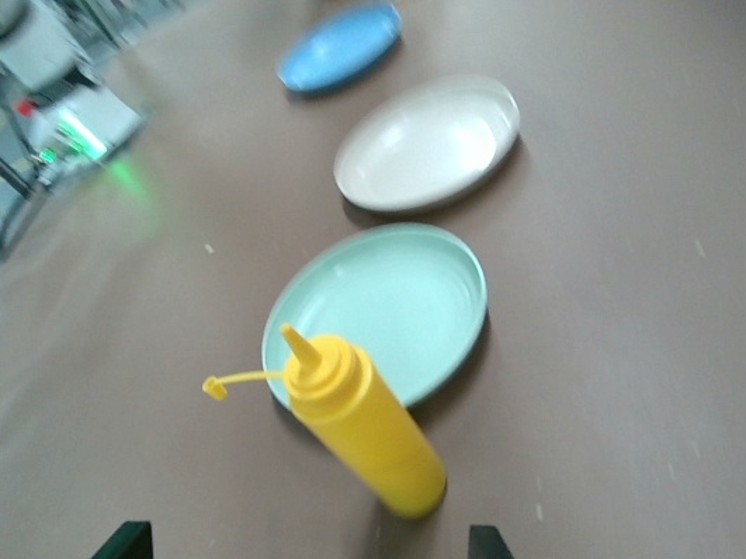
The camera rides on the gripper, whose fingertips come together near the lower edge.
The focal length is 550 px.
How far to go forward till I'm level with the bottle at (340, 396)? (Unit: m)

0.091

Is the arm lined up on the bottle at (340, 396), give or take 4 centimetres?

Yes.

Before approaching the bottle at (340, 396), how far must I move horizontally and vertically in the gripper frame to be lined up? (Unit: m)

0.006 to the right / 0.023 up

